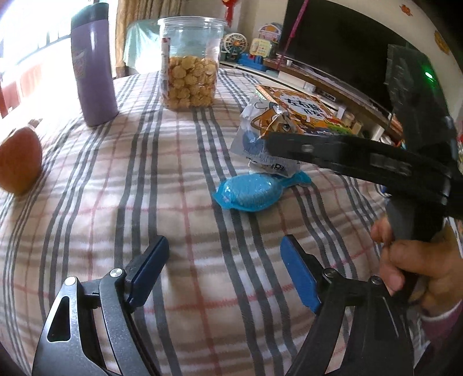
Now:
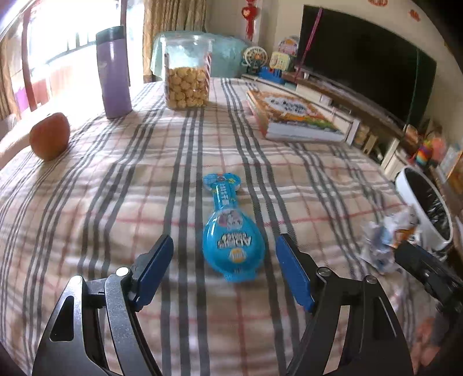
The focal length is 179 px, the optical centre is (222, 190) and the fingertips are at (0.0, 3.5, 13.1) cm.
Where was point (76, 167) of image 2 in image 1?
[61, 213]
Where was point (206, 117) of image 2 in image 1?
[219, 121]
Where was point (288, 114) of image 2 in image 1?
[312, 120]
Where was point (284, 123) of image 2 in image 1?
[314, 131]
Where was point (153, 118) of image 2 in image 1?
[151, 124]
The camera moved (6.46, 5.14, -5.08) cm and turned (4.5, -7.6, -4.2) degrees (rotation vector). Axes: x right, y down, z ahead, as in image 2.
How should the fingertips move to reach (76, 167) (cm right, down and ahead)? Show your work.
Same point in image 1: (61, 213)
Lens distortion: too large to triangulate
Depth by eye ≈ 18.4 cm
Right of the camera ≈ -20.2 cm
Down from the camera ≈ -3.2 cm
From the fingertips = (right, down, depth) − fingertips = (-20.2, -3.2, 18.4) − (0.0, 3.5, 13.1) = (-20.2, -6.7, 5.3) cm
Would closing now pinch that exact spot? no
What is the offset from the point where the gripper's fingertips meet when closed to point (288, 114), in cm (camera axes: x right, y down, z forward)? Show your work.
Same point in image 1: (312, 120)
Lens distortion: too large to triangulate
Depth by eye ≈ 27.8 cm
Right of the camera ≈ 11.4 cm
Down from the camera ≈ -13.2 cm
From the fingertips = (right, down, depth) − fingertips = (11.4, -13.2, 27.8) − (0.0, 3.5, 13.1) = (11.4, -16.7, 14.7) cm
Would closing now pinch that exact spot? no
